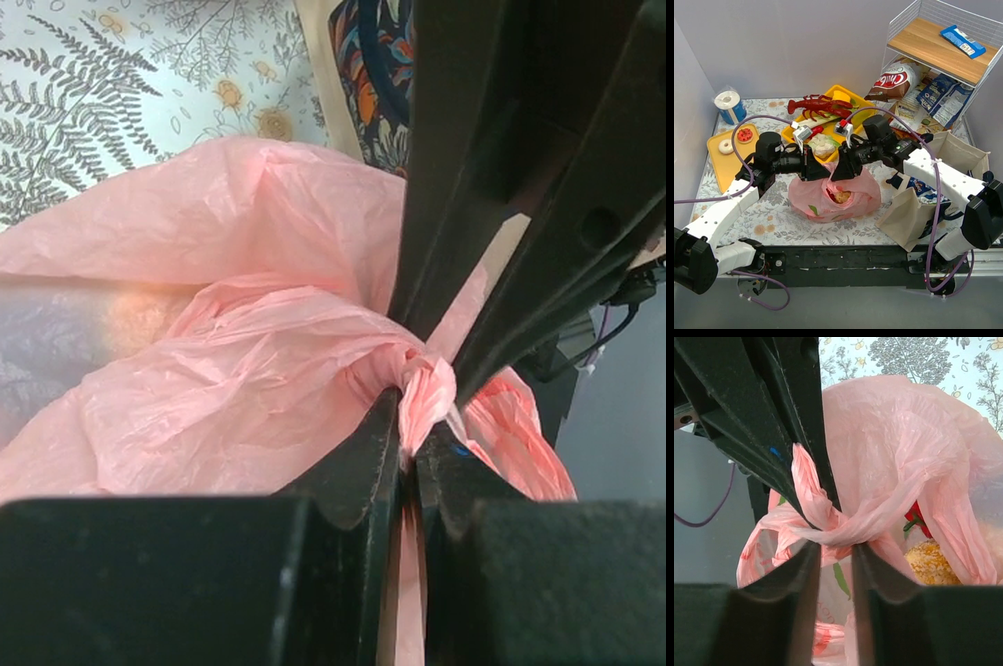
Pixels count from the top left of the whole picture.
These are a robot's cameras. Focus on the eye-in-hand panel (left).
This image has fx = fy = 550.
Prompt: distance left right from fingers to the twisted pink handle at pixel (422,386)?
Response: right 4 millimeters

